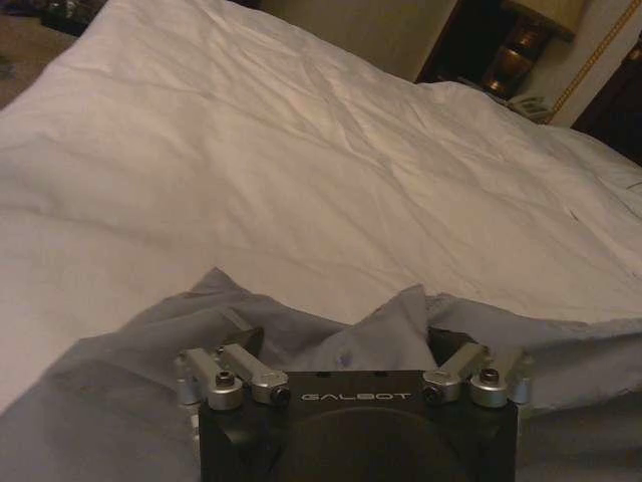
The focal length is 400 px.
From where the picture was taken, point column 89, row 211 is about 0.323 m away.
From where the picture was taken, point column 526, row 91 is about 2.496 m away.
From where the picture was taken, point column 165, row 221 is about 0.350 m away.
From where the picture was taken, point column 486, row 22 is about 3.099 m away.
